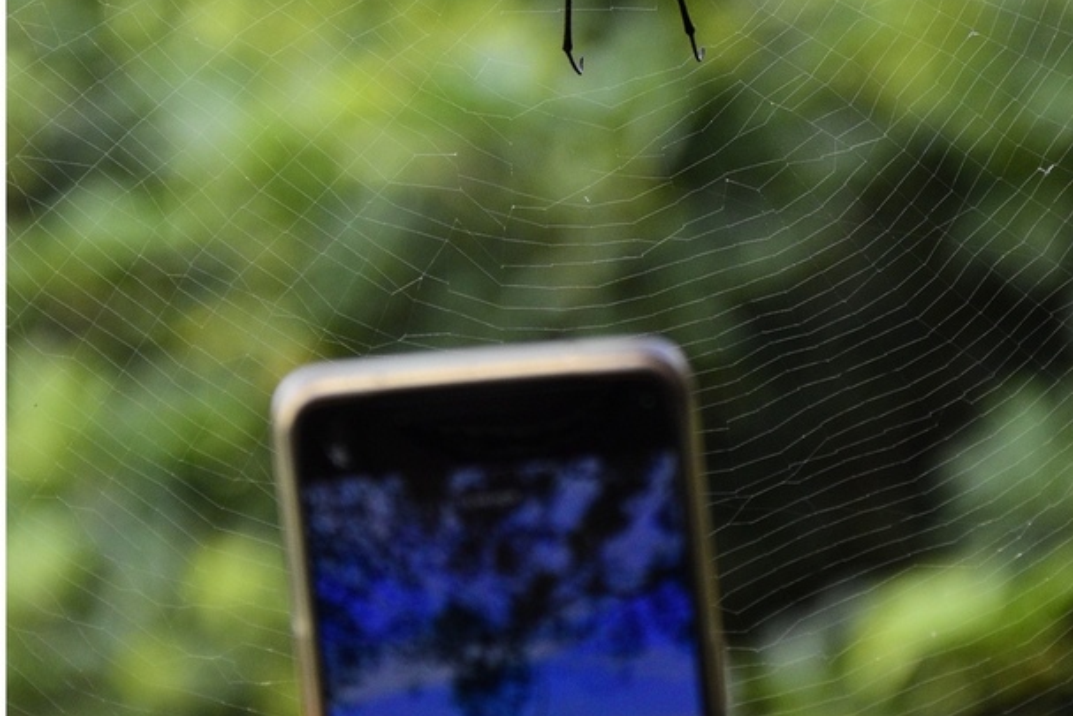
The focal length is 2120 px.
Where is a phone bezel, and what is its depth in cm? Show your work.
Pixel: (462, 380)
Endpoints: (299, 370), (723, 674)
Size in the image = sqrt((723 - 299)^2 + (674 - 370)^2) = 522 px
Physical size: about 8.7 cm
Distance = focal length * physical size / size in the image = 2120 * 8.7 / 522 = 35.3 cm
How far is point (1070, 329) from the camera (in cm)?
47.5
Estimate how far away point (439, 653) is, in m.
0.365
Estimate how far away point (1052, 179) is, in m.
0.469
